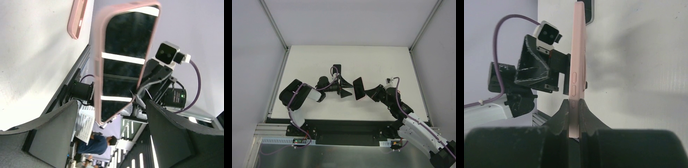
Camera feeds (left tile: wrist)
Input: How far should the hand move laterally to line up with the phone at (126,63)? (in metres) Use signs: + is right.
Output: 0.017
Input: how far forward must the claw go to be level with the phone at (126,63)
(in metres)
Output: 0.036
